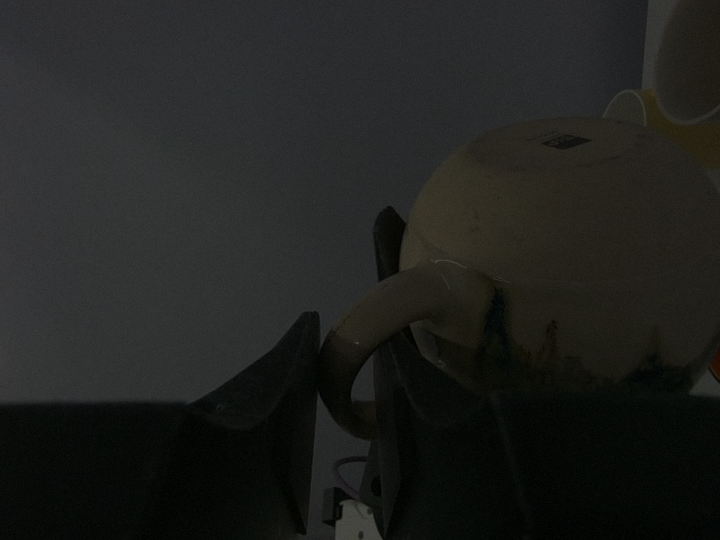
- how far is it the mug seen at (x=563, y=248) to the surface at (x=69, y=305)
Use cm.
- roughly 71 cm
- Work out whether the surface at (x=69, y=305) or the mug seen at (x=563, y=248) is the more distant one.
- the surface at (x=69, y=305)
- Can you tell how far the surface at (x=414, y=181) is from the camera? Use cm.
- roughly 60 cm
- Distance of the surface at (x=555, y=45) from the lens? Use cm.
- roughly 57 cm
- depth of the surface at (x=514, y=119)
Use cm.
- roughly 59 cm
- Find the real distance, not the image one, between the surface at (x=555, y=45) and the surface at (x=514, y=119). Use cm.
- roughly 11 cm
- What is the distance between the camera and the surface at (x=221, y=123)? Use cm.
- roughly 59 cm
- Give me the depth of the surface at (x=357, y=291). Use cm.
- roughly 62 cm
